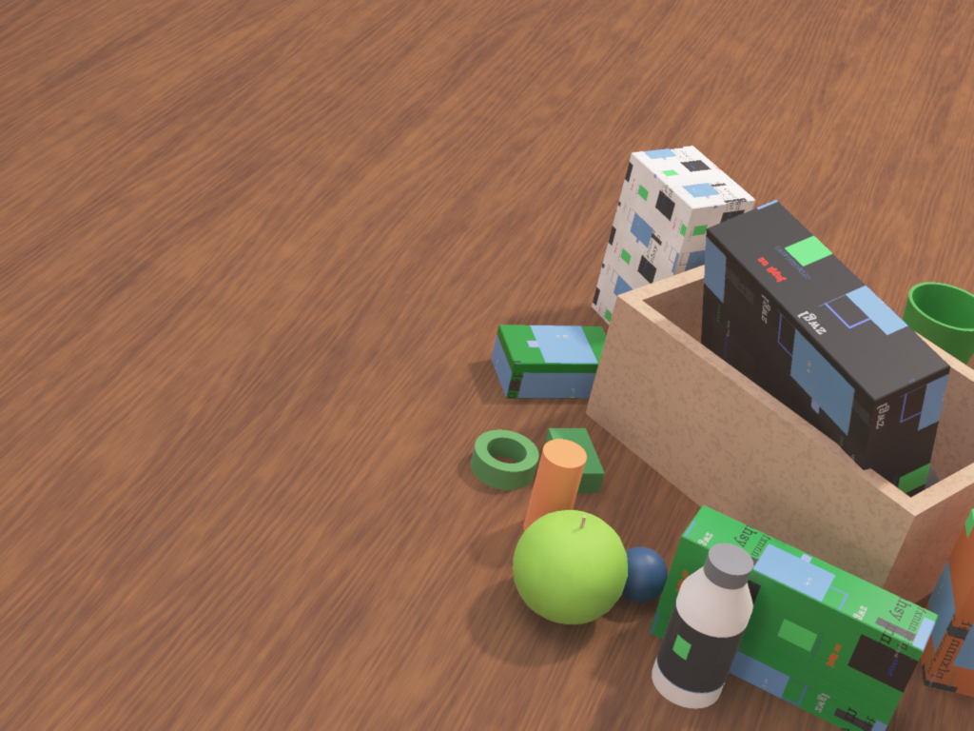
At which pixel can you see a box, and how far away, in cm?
[810, 626], 105.1 cm

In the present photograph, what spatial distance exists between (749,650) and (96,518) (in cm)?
46.8

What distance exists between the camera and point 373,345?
134.6 cm

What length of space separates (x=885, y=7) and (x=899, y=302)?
2.715ft

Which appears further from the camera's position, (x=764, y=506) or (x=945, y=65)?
(x=945, y=65)

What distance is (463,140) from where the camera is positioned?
168.3 centimetres

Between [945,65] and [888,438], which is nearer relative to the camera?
[888,438]

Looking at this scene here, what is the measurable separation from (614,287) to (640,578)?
0.373 metres

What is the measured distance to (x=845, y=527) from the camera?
1.140m

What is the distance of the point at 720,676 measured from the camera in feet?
3.470

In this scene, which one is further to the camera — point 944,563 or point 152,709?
point 944,563

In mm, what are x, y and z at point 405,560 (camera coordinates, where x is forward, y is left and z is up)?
(1138, 59, -141)

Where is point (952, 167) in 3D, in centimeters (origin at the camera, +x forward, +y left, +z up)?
(185.0, -54.9, 23.4)

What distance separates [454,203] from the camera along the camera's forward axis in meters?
1.570

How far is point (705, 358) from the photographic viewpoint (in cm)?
120.3

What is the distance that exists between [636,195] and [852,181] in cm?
49.5

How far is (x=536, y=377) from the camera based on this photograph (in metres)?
1.313

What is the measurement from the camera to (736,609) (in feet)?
3.361
